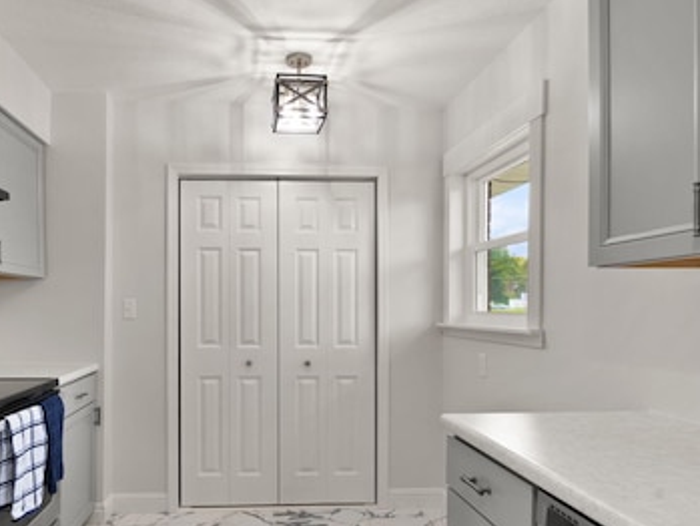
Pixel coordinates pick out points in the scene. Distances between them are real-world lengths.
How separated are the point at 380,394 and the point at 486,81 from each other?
5.79ft

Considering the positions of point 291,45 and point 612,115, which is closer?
point 612,115

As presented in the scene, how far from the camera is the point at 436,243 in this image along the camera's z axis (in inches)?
145

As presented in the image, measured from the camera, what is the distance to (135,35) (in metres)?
2.66

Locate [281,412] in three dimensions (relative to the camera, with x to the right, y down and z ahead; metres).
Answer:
(-0.41, 0.89, 3.48)

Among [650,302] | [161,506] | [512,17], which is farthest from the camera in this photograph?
[161,506]

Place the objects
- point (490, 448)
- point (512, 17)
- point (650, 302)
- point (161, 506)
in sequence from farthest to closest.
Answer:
point (161, 506) > point (512, 17) > point (650, 302) > point (490, 448)

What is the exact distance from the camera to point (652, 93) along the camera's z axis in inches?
59.6

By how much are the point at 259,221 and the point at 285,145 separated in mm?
461

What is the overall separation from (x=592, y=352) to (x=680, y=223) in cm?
94

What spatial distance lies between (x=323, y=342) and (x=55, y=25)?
2.11 metres

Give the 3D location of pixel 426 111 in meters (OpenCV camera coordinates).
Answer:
(0.42, -0.87, 3.73)

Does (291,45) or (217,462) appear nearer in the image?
(291,45)

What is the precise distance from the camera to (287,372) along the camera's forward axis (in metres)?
3.49

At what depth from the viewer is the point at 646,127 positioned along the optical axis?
1.53 meters

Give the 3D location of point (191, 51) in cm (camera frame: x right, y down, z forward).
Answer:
(-75, -98, 285)

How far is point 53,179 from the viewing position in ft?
10.5

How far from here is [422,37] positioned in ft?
9.39

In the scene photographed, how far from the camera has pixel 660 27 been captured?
4.90 feet

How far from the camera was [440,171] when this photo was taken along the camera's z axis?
370 centimetres

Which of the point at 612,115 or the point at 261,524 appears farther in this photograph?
the point at 261,524

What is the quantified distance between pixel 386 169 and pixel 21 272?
6.81ft

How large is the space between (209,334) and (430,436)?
4.70 feet
